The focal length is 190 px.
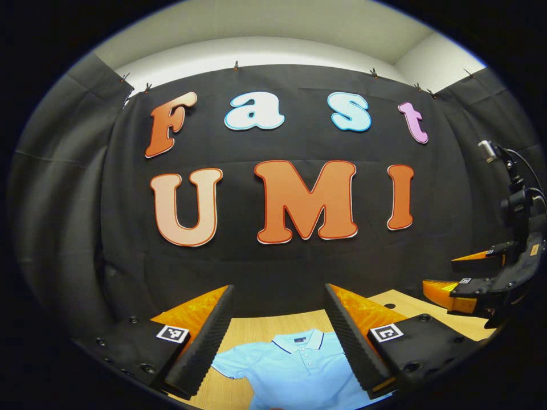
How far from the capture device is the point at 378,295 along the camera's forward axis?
0.646 m

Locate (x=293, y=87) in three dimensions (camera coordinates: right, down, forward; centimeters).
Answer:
(8.6, -61.8, 67.4)

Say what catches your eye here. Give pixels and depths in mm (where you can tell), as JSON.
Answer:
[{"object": "light blue polo shirt", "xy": [293, 369]}, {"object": "wooden table", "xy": [255, 327], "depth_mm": 554}]

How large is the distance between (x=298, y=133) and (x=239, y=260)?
585 millimetres

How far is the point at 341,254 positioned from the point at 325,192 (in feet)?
0.887

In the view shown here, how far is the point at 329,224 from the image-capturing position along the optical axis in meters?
0.629

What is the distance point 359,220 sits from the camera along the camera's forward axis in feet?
2.084

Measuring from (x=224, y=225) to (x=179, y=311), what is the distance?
1.791ft

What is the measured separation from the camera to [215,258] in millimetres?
615

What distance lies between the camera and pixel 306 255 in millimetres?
627

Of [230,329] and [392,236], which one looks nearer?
[230,329]

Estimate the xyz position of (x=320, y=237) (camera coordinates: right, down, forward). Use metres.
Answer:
(0.168, 0.131, 0.629)

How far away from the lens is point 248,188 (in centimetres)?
63.3

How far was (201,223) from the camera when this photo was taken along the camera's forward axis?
2.034 ft

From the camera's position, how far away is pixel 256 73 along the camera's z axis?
0.679 m

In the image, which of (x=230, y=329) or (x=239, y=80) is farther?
(x=239, y=80)

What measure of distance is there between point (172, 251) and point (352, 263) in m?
0.700
